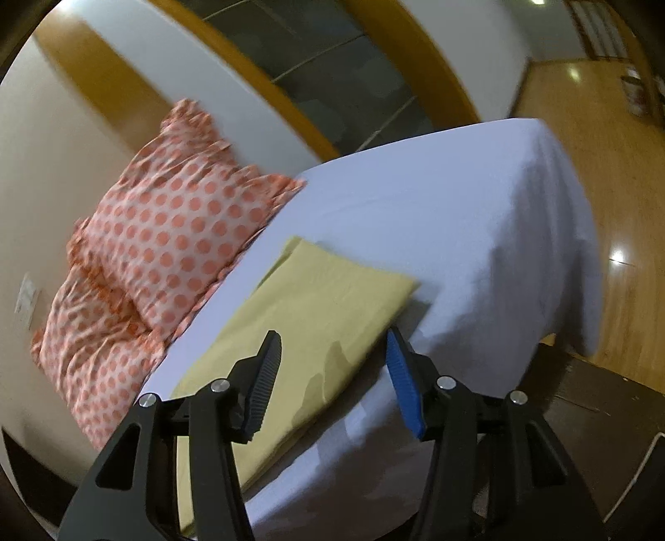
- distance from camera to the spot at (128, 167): 15.8 inches
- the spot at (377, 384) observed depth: 4.5 inches
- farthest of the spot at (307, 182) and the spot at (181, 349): the spot at (307, 182)
